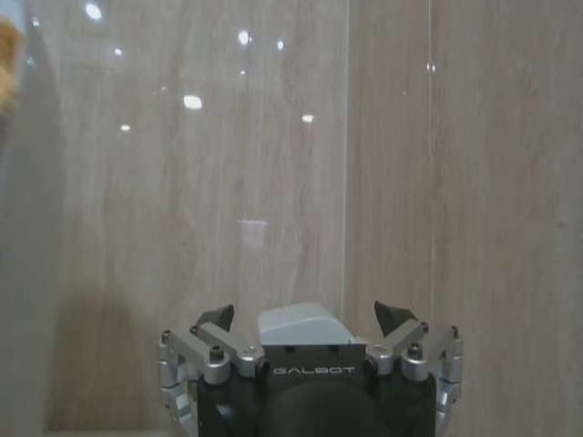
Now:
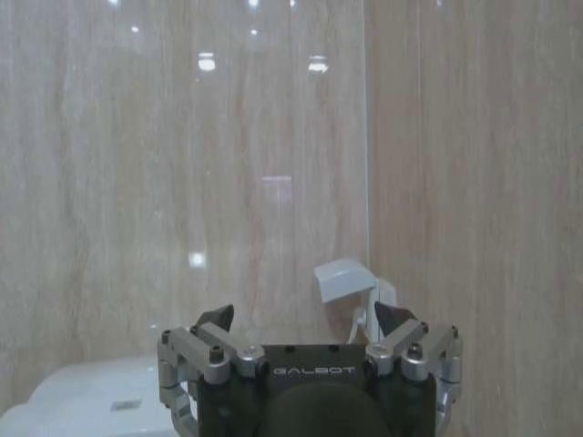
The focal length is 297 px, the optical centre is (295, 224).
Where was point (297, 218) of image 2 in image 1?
[242, 236]
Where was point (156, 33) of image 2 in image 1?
out of view
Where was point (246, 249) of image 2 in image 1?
[161, 274]
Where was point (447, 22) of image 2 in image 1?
out of view
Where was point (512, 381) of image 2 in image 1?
out of view
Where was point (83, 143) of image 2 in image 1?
out of view
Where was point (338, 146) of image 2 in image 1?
[307, 145]
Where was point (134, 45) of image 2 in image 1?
out of view
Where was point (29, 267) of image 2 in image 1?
out of view
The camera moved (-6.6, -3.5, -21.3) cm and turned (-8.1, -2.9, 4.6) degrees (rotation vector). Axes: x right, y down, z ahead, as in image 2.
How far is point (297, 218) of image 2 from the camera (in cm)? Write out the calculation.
Same point in image 1: (242, 236)
Lens distortion: small
With the camera's turn undone = (242, 236) rotated by (8.1, 2.9, -4.6) degrees = (257, 198)
Parallax in x = 257 − 297 = -40 px
Pixels from centre = 257 − 295 = -38 px
Depth = (focal length × move right − pixels from centre × move ahead) ÷ parallax = (297 × (-6.6) − (-38) × (-21.3)) ÷ (-40) = (-1960.2 − 809.4) ÷ (-40) = -2769.6 ÷ (-40) = 69.2 cm
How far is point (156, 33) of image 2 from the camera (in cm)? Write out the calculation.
Same point in image 1: out of view, so can't triangulate
Depth by eye ≈ 67.4 cm
